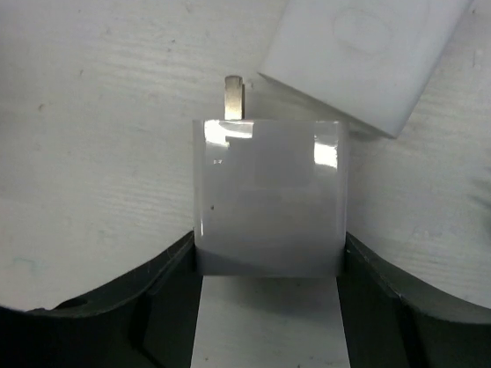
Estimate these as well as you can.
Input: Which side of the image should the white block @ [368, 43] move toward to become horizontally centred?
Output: left
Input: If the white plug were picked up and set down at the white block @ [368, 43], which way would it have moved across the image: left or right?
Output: right
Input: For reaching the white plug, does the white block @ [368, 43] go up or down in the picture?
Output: down
